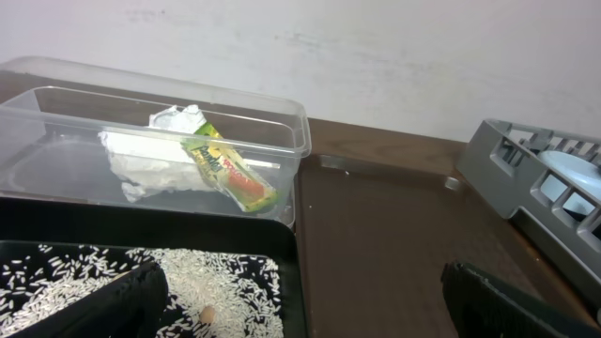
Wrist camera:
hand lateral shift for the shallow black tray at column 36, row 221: left by 22.6 cm
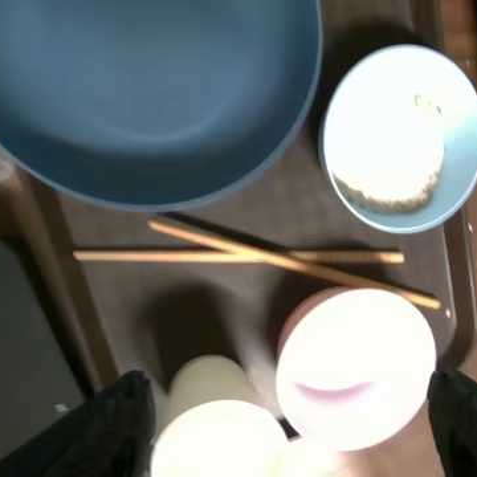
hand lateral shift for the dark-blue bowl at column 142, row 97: left by 9.5 cm
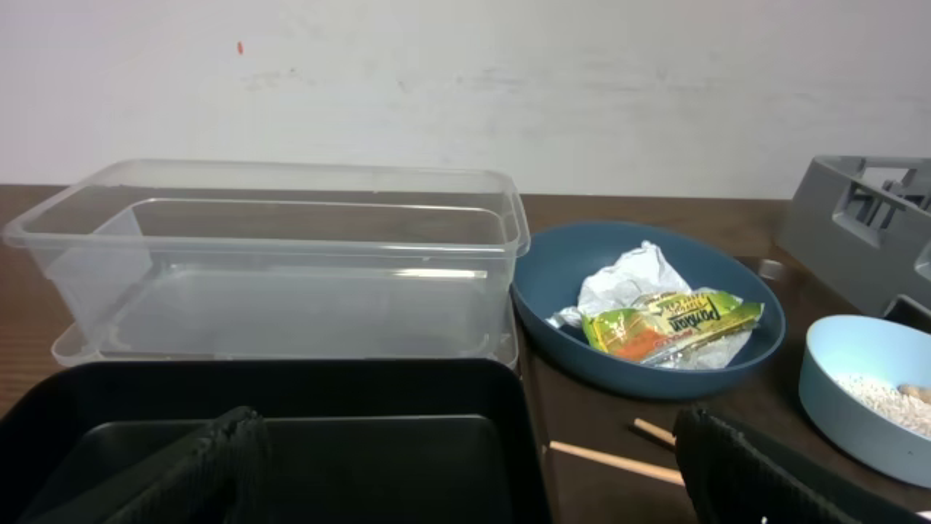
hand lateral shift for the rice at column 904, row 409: right by 29.4 cm
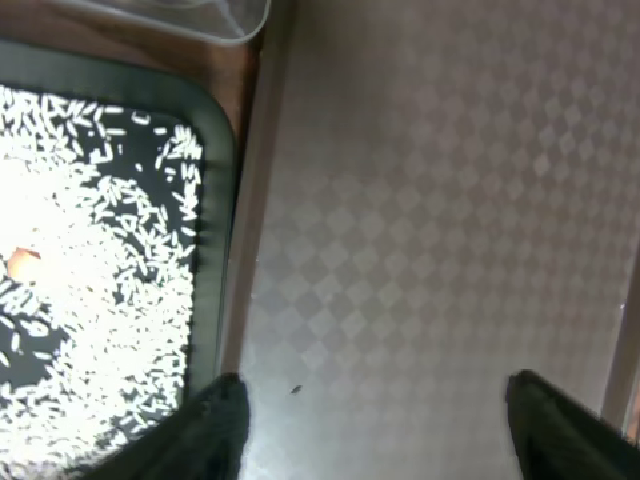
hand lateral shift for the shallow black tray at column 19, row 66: left by 13.0 cm
